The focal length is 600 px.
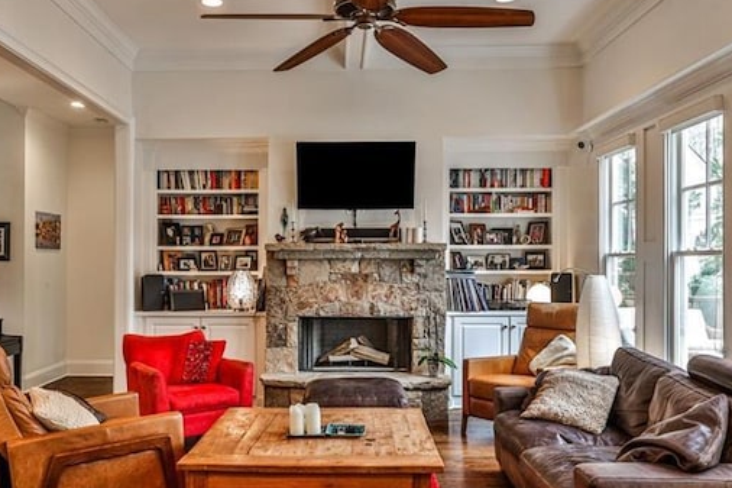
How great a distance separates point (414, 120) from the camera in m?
5.73

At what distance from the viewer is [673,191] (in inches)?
169

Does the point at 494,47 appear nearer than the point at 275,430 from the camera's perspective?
No

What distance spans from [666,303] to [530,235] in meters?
2.00

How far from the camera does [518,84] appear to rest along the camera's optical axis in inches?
227

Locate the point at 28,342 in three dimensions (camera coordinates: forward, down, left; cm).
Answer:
(605, 102, 351)

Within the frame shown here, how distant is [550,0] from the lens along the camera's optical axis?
4.66m

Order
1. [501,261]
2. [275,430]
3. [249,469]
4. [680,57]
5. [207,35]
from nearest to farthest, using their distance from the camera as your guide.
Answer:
[249,469]
[275,430]
[680,57]
[207,35]
[501,261]

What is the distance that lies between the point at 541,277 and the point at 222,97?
359 centimetres

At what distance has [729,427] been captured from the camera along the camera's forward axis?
2536 mm

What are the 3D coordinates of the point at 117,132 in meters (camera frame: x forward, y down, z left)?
(5.55, -1.04, 2.32)

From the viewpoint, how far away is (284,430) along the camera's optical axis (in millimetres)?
3096

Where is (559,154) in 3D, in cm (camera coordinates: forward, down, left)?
(618, -89, -191)

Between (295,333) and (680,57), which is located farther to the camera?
(295,333)

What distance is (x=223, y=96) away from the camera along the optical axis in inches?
223

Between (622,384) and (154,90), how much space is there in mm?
4640

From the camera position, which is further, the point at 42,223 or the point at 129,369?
the point at 42,223

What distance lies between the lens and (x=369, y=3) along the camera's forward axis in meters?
2.88

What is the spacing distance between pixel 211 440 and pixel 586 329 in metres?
2.91

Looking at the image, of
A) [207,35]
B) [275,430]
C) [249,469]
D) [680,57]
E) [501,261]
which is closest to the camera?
[249,469]

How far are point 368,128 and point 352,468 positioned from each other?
3754 millimetres

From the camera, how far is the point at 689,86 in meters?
3.99

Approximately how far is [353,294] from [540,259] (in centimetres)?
197
